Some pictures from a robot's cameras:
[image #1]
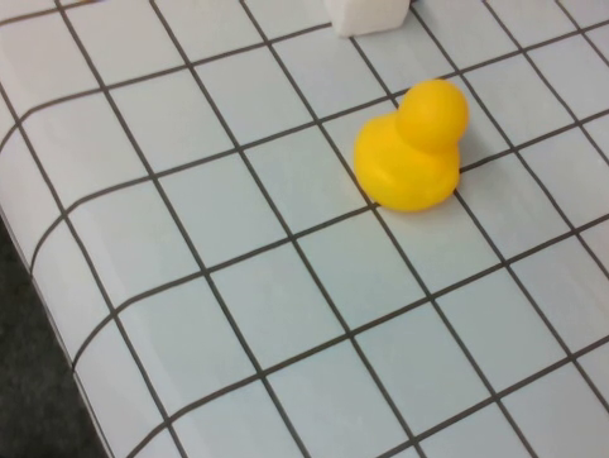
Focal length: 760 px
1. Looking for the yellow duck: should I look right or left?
right
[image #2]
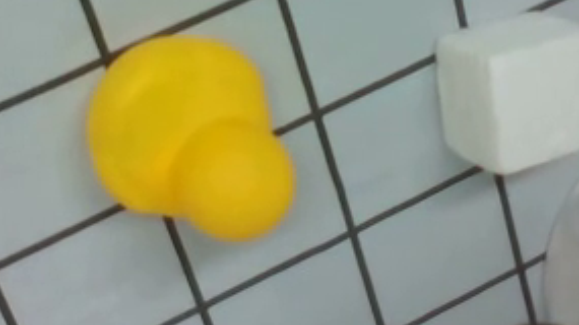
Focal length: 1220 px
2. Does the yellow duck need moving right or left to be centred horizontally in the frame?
right
